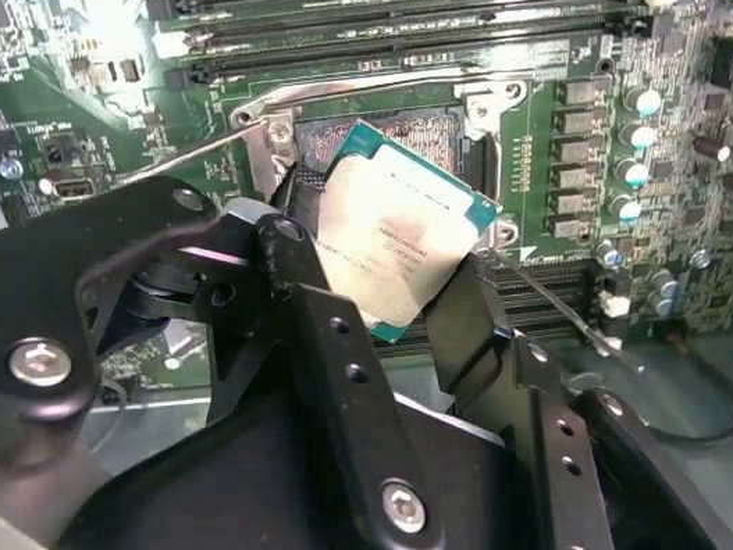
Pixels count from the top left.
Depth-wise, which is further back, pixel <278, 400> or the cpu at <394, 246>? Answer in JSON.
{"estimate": "cpu at <394, 246>"}

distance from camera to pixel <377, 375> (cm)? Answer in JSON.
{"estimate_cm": 8.4}

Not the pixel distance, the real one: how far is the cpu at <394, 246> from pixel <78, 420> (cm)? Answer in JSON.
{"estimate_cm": 10.0}

